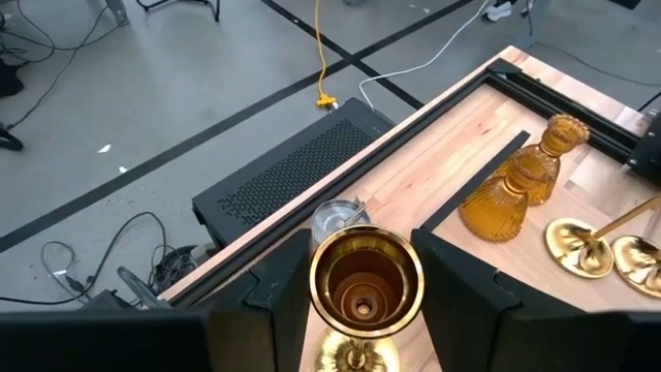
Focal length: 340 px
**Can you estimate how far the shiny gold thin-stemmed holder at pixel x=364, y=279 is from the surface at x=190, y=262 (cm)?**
125.1 centimeters

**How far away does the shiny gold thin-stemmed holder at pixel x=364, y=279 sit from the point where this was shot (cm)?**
10.4 centimeters

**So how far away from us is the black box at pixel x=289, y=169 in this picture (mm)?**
778 millimeters

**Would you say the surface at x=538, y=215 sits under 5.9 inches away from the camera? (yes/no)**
no

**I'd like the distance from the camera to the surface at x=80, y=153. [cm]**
157.1 centimeters

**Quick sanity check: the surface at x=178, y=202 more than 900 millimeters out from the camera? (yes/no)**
yes

